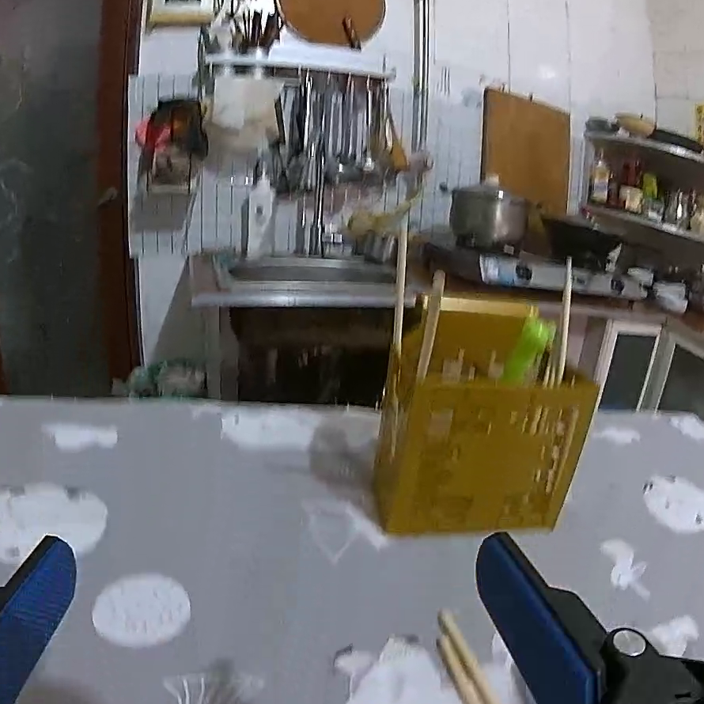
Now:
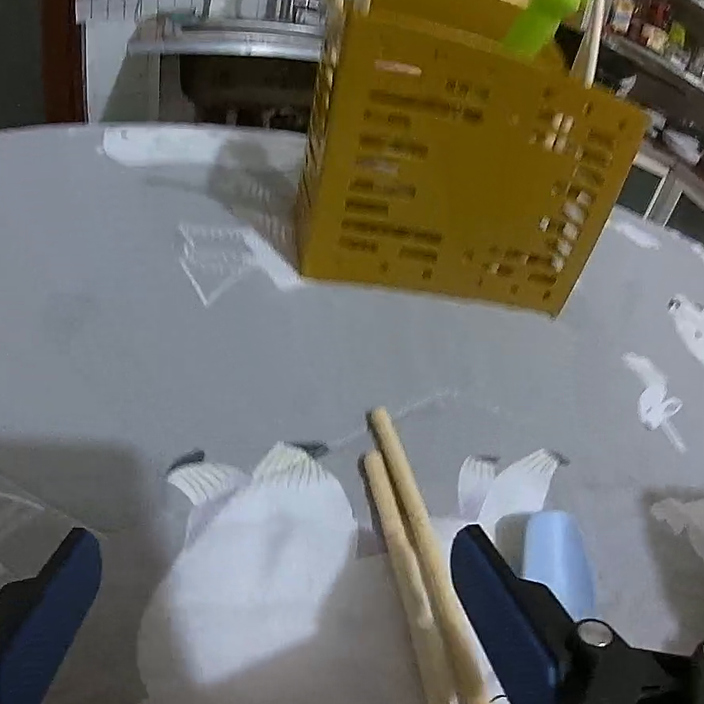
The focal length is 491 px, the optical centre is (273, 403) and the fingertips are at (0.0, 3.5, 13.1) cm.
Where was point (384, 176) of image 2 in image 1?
[434, 474]
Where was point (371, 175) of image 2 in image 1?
[427, 475]
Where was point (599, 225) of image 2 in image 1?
[577, 452]
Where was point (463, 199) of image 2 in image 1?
[483, 475]
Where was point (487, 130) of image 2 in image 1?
[495, 432]
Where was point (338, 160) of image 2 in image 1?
[408, 470]
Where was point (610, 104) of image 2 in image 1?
[570, 392]
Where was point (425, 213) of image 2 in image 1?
[460, 487]
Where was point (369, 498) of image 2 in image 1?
[444, 660]
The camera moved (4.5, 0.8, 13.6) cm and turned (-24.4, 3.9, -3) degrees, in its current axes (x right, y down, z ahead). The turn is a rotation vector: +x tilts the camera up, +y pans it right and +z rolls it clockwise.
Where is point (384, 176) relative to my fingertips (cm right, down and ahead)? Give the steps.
Same point in image 1: (434, 474)
Lens distortion: too large to triangulate
Depth by eye: about 18.6 cm
Right of the camera: about 4.6 cm
Down from the camera: about -9.5 cm
From the fingertips = (right, down, depth) - fingertips = (4.6, -9.5, 18.6) - (0.0, 3.5, 13.1) = (4.6, -13.0, 5.5) cm
Between the fingers? no
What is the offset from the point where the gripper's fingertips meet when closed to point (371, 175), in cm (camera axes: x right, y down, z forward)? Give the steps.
Same point in image 1: (427, 475)
Lens distortion: too large to triangulate
Depth by eye: about 18.7 cm
Right of the camera: about 4.1 cm
Down from the camera: about -9.6 cm
From the fingertips = (right, down, depth) - fingertips = (4.1, -9.6, 18.7) - (0.0, 3.5, 13.1) = (4.1, -13.1, 5.6) cm
Between the fingers? no
